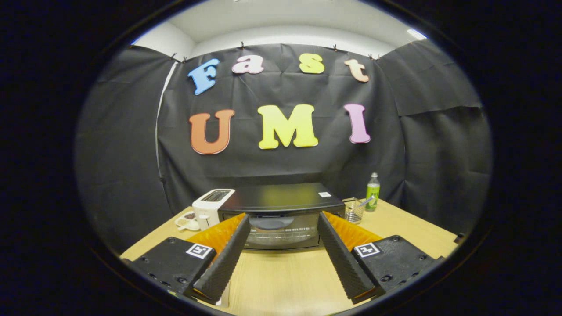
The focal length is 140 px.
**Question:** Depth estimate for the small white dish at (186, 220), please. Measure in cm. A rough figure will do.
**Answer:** The distance from the camera to the small white dish at (186, 220) is 45 centimetres.

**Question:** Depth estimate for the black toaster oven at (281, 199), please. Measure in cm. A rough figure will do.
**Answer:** The distance from the camera to the black toaster oven at (281, 199) is 38 centimetres.

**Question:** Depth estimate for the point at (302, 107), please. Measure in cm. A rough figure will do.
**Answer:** The distance from the camera to the point at (302, 107) is 80 centimetres.

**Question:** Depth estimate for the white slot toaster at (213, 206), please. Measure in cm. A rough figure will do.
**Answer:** The distance from the camera to the white slot toaster at (213, 206) is 38 centimetres.

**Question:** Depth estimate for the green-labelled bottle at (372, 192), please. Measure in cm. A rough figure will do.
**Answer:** The distance from the camera to the green-labelled bottle at (372, 192) is 50 centimetres.

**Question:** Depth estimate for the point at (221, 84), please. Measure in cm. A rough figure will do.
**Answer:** The distance from the camera to the point at (221, 84) is 75 centimetres.

